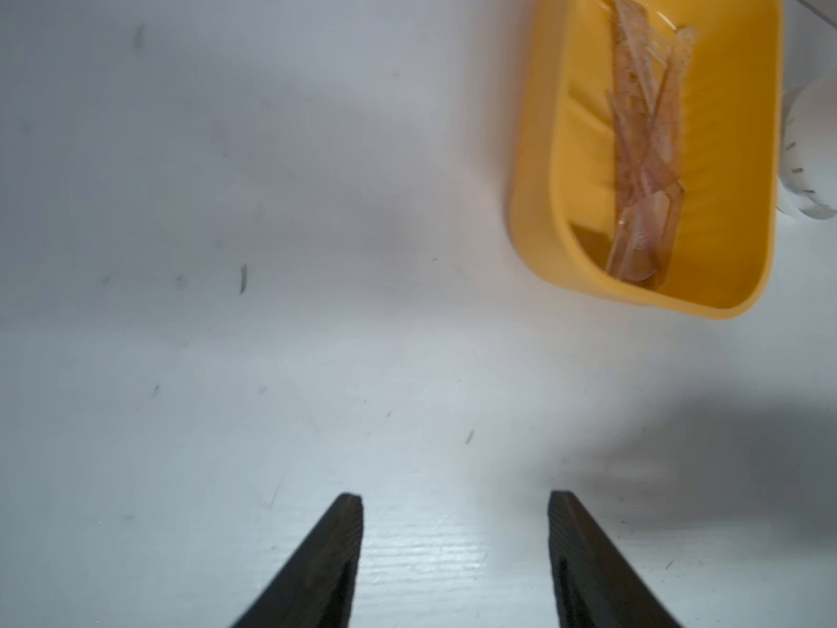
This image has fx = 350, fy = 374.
What is the two-direction offset between the gripper axis and the shallow yellow-orange plastic storage box @ (738, 16)? Reply in plain English. -> The lateral and vertical move bringing the gripper in line with the shallow yellow-orange plastic storage box @ (738, 16) is 8.0 inches to the right and 5.8 inches up.
Along the tool's pointing axis, how far past the tip is the shallow yellow-orange plastic storage box @ (738, 16)? Reply in plain English. -> The remaining forward travel before the fingers are even with the shallow yellow-orange plastic storage box @ (738, 16) is 9.9 inches.
